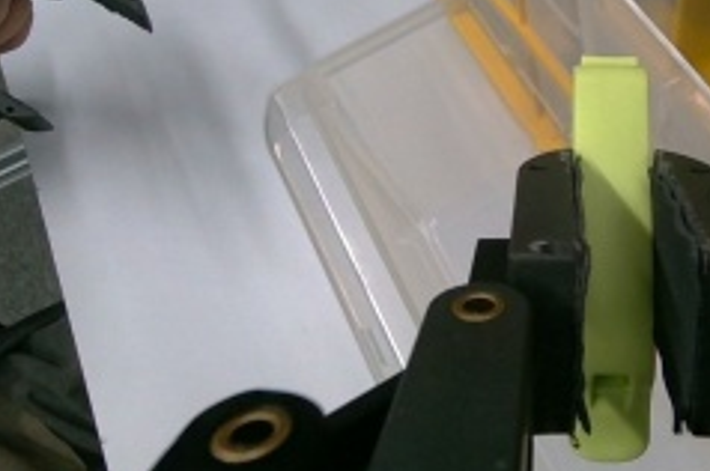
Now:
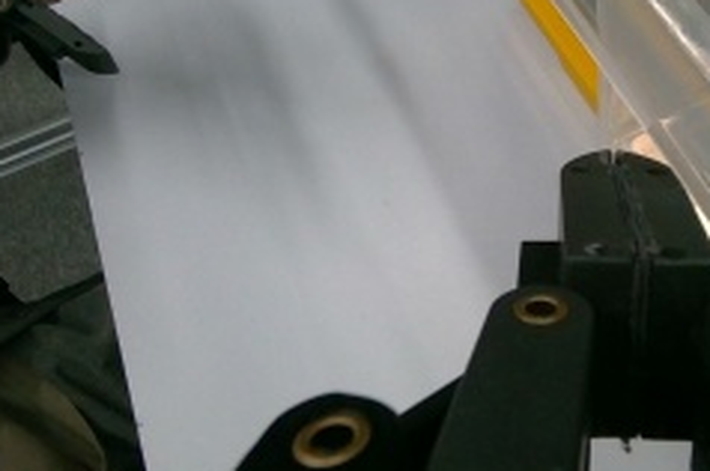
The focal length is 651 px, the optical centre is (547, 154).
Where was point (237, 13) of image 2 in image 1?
[179, 44]
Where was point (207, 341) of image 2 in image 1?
[162, 361]
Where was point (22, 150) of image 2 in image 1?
[3, 168]
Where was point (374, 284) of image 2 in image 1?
[314, 300]
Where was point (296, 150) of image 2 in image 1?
[239, 176]
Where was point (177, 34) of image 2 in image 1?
[123, 67]
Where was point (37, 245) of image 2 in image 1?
[24, 261]
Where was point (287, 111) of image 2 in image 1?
[230, 138]
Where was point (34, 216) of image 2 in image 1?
[19, 232]
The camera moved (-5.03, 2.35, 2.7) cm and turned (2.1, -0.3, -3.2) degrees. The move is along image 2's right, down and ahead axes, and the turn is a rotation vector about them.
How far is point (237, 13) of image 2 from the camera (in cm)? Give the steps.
Match in image 1: (179, 44)
Lens distortion: small
Corrected for the turn = (179, 44) rotated by (-2.1, 0.3, 3.2) degrees = (192, 49)
Parallax in x = 192 − 237 = -45 px
Pixels from centre = 192 − 547 = -355 px
Depth = (focal length × move right − pixels from centre × move ahead) / parallax = (651 × (-5.03) − (-355) × 2.7) / (-45) = (-3274.53 − (-958.5)) / (-45) = -2316.03 / (-45) = 51.5 cm
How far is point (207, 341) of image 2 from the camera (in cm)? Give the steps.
Match in image 1: (162, 361)
Lens distortion: small
Corrected for the turn = (162, 361) rotated by (-2.1, 0.3, 3.2) degrees = (150, 365)
Parallax in x = 150 − 207 = -57 px
Pixels from centre = 150 − 547 = -397 px
Depth = (focal length × move right − pixels from centre × move ahead) / parallax = (651 × (-5.03) − (-397) × 2.7) / (-57) = (-3274.53 − (-1071.9)) / (-57) = -2202.63 / (-57) = 38.6 cm
